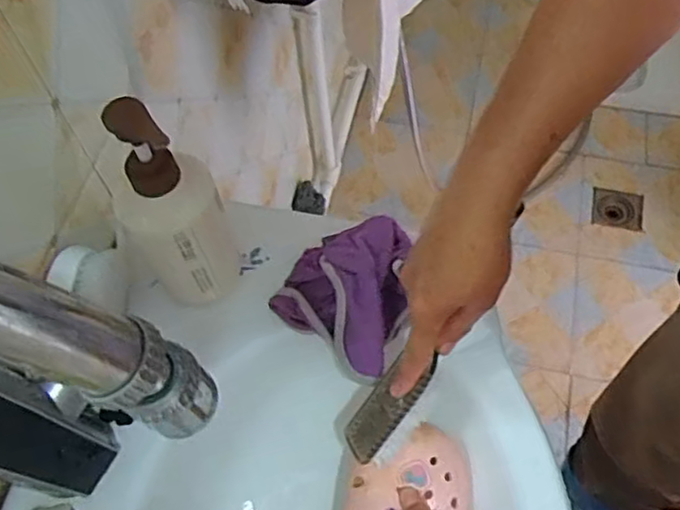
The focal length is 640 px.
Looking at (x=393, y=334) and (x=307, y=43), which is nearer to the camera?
(x=393, y=334)

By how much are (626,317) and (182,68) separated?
111.4 cm

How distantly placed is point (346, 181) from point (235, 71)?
2.628 feet

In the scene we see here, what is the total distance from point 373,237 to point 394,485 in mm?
203

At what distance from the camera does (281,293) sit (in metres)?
0.55

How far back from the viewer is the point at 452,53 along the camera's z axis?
5.866ft

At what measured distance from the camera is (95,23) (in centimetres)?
49.8

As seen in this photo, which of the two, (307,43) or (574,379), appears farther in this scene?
(574,379)

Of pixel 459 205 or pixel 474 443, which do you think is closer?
pixel 459 205

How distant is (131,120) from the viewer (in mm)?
401

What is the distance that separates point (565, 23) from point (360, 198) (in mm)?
1259

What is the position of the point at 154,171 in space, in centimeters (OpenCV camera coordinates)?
(-12.7, -5.7, 44.0)

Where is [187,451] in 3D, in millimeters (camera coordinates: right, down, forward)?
(-136, 176, 574)

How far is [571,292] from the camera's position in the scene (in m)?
1.41

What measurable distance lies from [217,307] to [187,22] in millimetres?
309

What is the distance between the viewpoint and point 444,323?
436 mm

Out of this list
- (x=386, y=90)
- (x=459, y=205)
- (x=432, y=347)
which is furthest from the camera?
(x=386, y=90)

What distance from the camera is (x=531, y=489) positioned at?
49.4 centimetres

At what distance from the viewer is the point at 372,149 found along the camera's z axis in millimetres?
1596

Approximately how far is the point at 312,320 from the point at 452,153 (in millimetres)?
1154

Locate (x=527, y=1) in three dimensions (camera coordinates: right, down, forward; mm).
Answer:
(577, -783, 1981)

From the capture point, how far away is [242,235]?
585mm

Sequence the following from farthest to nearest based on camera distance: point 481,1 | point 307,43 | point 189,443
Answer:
point 481,1 → point 307,43 → point 189,443
